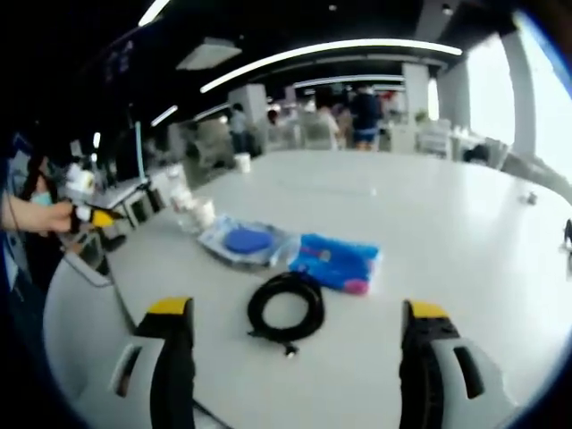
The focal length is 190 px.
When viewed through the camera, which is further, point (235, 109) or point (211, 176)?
point (211, 176)

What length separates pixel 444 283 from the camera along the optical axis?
215 mm

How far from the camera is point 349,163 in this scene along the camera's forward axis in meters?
0.800

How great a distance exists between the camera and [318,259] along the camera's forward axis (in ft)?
0.977

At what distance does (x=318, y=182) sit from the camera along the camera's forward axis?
62.9 centimetres

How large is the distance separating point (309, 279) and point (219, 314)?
5.75 inches

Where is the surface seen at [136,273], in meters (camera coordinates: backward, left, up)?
(-0.327, 0.383, -0.131)

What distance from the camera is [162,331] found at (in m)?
0.062

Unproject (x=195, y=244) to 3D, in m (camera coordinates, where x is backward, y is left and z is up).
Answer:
(-0.407, 0.236, -0.061)

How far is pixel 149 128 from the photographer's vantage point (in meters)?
3.163

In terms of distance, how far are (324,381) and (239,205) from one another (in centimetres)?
50.8

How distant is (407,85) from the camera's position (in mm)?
3299

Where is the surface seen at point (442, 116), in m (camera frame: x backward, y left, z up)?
(-3.200, -3.768, 2.603)

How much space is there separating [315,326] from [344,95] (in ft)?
11.157

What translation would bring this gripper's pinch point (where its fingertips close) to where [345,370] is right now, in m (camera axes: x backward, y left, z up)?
(-0.026, -0.044, -0.111)

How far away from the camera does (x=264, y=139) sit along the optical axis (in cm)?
289.5

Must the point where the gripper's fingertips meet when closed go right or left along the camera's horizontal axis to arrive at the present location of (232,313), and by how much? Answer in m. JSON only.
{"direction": "left", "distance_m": 0.101}

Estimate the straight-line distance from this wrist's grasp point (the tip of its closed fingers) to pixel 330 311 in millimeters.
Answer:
126

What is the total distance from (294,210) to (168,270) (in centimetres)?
33.6

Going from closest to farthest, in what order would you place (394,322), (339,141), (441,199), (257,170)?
(394,322) → (441,199) → (257,170) → (339,141)

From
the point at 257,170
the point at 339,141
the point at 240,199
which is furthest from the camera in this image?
the point at 339,141

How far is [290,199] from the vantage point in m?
0.540

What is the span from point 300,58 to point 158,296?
17.477 ft

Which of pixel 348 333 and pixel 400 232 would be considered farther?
pixel 400 232

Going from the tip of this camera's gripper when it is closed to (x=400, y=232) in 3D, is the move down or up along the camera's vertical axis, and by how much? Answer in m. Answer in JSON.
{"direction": "up", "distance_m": 0.027}

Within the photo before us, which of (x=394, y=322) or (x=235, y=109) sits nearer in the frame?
(x=394, y=322)
